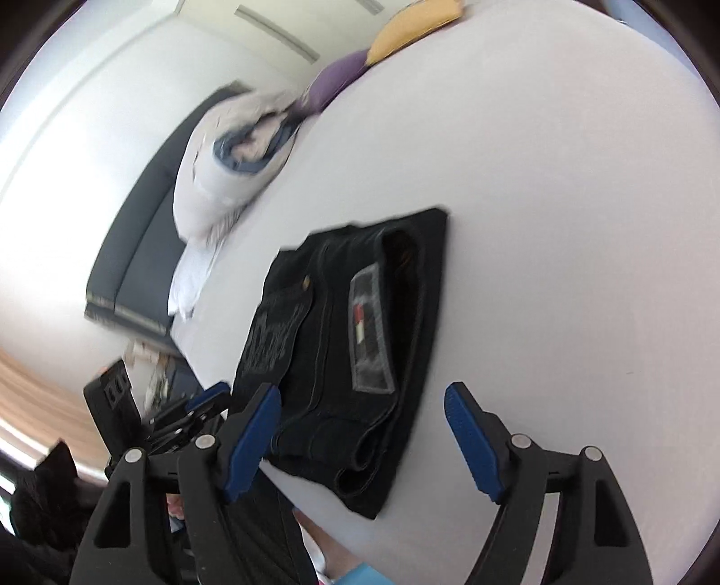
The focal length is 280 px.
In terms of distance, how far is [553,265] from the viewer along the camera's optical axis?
14.4 centimetres

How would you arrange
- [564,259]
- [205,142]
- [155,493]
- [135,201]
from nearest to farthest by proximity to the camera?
[155,493], [564,259], [205,142], [135,201]

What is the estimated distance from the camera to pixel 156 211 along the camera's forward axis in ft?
3.83

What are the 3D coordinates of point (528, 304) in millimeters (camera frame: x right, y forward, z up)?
(105, 148, 4)

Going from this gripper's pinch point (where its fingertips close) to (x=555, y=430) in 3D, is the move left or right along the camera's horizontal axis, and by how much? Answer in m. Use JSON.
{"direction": "right", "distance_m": 0.103}

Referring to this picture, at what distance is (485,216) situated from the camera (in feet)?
0.64

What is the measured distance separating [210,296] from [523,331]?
0.95 metres

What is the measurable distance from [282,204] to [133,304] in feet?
4.09

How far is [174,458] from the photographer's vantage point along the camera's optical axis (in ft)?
0.20

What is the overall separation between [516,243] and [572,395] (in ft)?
0.36

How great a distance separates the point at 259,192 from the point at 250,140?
0.23m

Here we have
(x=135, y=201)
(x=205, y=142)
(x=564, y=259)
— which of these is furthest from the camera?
(x=135, y=201)

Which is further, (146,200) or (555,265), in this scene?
(146,200)

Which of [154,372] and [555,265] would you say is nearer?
[555,265]

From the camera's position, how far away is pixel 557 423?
0.11 meters

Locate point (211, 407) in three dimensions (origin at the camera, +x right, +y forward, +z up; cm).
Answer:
(-16.5, 26.6, -10.9)

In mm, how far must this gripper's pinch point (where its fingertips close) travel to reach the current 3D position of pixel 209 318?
759

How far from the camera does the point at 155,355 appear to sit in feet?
4.58

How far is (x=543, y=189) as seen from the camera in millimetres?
165

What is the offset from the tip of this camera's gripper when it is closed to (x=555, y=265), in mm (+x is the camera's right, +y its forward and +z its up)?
(126, 13, 66)

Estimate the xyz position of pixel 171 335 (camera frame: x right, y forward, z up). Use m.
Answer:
(-1.089, 1.338, -0.145)

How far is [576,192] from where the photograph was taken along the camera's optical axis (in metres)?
0.14

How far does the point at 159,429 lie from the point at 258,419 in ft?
0.81

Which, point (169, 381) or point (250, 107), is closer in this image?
point (250, 107)

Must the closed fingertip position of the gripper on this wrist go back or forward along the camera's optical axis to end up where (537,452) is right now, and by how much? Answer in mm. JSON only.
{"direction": "back", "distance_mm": 70}

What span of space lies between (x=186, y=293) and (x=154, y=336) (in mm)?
485

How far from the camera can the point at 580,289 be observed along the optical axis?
12.6cm
